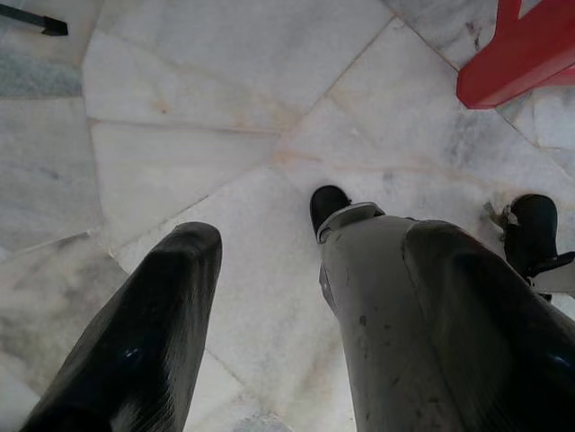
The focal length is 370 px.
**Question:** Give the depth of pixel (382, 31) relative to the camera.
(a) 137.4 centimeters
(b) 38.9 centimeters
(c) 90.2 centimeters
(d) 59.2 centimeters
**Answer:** (d) 59.2 centimeters

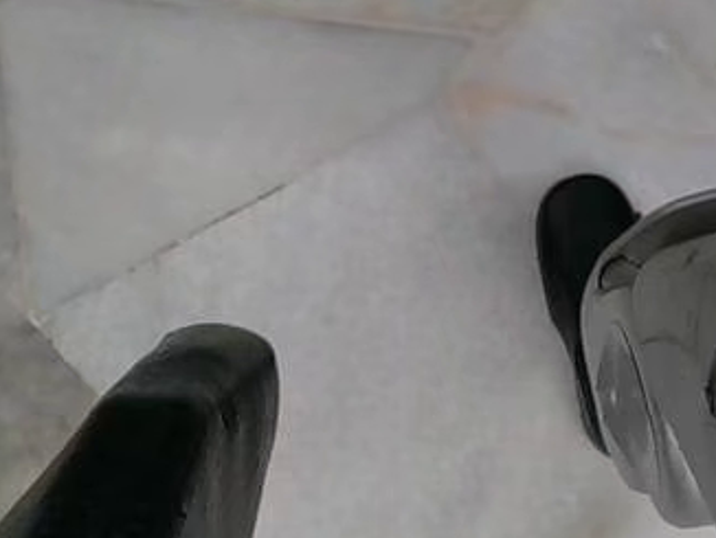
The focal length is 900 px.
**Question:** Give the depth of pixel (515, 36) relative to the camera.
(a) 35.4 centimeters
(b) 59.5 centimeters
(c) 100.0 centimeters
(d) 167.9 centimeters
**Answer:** (b) 59.5 centimeters

